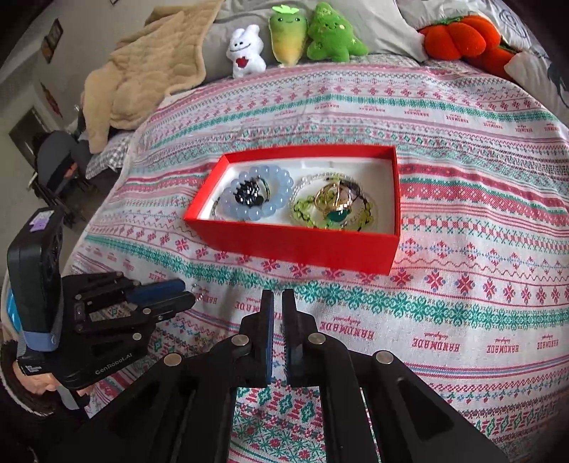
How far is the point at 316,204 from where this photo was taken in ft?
0.53

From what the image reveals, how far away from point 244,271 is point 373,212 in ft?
0.40

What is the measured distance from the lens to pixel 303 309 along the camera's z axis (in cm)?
16.3

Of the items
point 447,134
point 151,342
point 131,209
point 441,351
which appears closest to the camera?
point 441,351

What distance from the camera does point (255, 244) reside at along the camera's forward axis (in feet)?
0.60

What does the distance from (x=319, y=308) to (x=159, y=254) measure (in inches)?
7.45

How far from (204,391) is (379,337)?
4.90 inches

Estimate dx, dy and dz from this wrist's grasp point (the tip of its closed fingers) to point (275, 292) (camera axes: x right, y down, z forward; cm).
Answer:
(-0.3, 0.5, 4.1)

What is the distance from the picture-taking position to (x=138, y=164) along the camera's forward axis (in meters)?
0.44

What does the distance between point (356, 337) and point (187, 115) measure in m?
0.57

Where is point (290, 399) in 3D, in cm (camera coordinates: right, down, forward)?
(0.9, 11.4, 12.7)

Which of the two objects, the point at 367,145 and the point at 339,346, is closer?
the point at 339,346

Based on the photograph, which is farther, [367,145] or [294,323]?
[367,145]

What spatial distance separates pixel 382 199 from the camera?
0.15 metres

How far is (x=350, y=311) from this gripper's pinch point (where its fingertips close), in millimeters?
56

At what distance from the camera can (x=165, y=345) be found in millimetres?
179

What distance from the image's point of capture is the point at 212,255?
0.23m

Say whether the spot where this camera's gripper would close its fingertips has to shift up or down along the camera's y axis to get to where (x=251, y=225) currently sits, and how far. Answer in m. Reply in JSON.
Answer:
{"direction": "up", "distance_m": 0.047}

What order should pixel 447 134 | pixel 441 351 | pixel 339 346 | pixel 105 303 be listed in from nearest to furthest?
pixel 339 346 < pixel 441 351 < pixel 105 303 < pixel 447 134

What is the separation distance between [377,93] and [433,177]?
19.6 cm

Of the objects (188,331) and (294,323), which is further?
(188,331)

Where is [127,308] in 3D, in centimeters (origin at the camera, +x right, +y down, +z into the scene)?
(-19.2, 8.7, 21.9)

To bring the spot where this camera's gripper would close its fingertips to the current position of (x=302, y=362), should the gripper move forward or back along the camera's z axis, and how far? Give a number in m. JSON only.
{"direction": "back", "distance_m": 0.060}

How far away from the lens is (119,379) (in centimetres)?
15.8

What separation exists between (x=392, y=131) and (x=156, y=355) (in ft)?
1.26

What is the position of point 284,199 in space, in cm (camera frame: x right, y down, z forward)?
(0.5, -3.4, 18.3)

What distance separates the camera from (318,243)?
0.15 metres
